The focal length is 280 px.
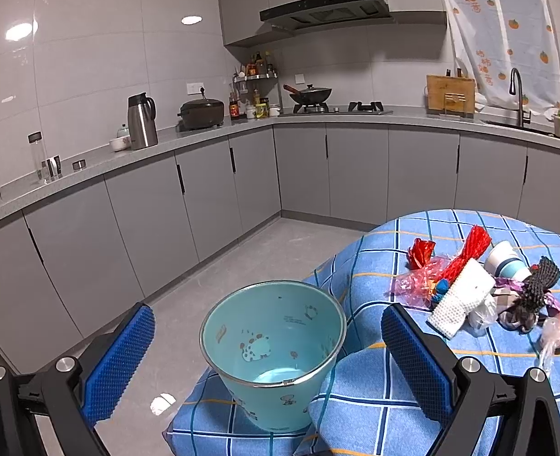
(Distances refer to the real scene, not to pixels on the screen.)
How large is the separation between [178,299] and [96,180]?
74.8 centimetres

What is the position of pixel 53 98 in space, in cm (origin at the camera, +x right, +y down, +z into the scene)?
(-124.7, -72.6, 105.6)

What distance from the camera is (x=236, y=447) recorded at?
0.39 m

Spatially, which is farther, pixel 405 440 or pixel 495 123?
pixel 495 123

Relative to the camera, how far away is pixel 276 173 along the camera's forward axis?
202.7 centimetres

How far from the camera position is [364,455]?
223 millimetres

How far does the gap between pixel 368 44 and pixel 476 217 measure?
5.847 ft

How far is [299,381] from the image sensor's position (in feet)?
1.02

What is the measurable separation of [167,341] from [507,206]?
1.92 meters

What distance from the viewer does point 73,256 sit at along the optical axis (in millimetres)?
922

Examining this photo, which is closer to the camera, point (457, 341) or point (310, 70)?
point (457, 341)

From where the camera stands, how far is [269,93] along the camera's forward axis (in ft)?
7.85

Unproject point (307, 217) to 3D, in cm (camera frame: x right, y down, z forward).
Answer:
(20.0, -7.6, 206.9)

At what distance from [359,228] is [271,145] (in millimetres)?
842

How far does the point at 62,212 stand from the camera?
85.5 centimetres

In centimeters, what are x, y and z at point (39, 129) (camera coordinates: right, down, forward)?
(-130.1, -54.2, 103.9)

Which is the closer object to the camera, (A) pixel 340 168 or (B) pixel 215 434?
(B) pixel 215 434

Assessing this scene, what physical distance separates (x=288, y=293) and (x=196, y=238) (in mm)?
1125

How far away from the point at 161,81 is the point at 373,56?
1.57 metres

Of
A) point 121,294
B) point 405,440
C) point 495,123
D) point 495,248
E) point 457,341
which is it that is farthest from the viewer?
point 495,123

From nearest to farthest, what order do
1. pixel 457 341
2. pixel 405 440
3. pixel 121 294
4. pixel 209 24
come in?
pixel 405 440, pixel 457 341, pixel 121 294, pixel 209 24

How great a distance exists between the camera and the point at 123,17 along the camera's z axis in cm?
123.2

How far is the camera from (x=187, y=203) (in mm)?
1414
